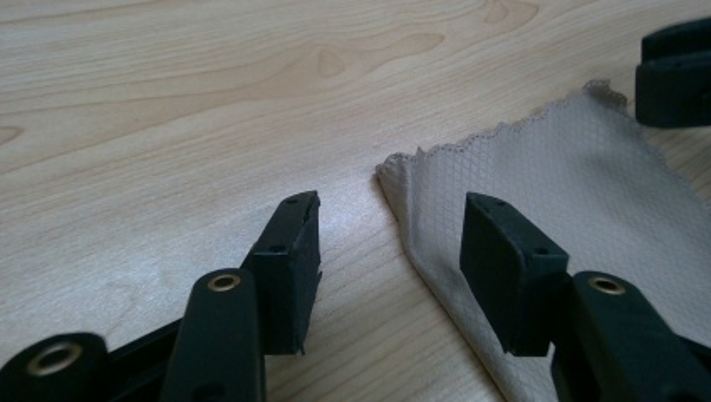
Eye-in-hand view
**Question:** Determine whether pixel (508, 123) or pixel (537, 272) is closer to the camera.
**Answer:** Pixel (537, 272).

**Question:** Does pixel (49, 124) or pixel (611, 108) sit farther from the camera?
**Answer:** Pixel (611, 108).

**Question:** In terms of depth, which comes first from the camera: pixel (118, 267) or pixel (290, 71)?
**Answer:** Pixel (118, 267).

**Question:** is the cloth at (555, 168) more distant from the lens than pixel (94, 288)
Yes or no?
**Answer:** Yes.

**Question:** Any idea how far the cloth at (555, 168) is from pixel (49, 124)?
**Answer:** 18.0cm.

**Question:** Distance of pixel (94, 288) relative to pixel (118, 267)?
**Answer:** 0.8cm.

